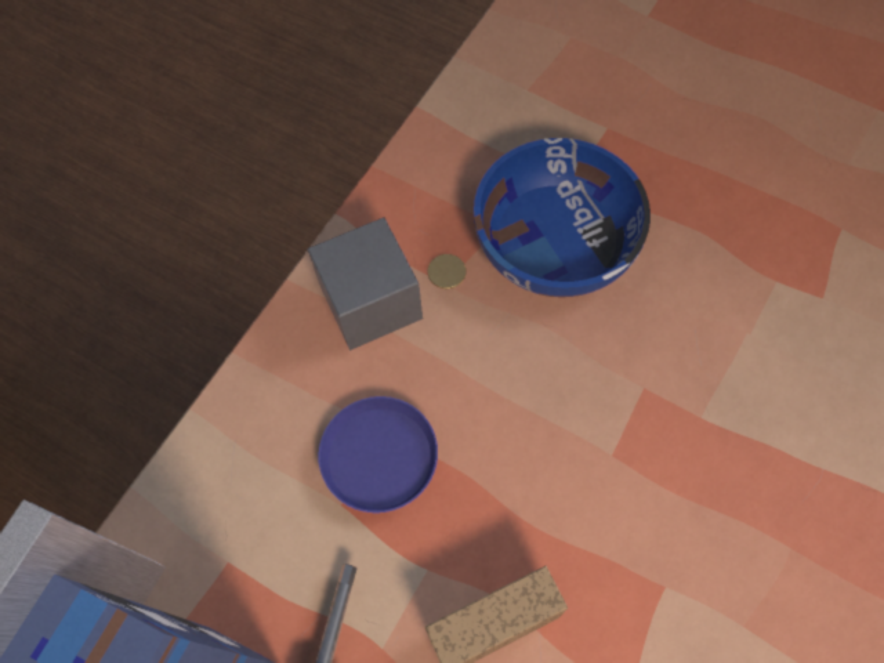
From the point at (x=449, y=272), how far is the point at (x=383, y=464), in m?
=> 0.131 m
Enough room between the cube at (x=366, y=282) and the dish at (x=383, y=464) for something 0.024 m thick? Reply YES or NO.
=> YES
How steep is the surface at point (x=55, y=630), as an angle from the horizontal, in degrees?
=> 0°
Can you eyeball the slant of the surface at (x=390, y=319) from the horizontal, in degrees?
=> 90°
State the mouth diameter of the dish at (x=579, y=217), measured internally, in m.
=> 0.100 m
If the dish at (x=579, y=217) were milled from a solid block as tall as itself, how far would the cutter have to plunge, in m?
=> 0.030 m
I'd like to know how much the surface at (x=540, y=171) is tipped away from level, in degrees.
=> 58°
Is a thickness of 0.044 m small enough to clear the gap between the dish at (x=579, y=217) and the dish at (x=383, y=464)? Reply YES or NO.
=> YES
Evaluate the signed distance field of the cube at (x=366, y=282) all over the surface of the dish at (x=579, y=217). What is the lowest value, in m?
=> 0.048 m
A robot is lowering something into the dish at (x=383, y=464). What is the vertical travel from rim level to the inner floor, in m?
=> 0.009 m
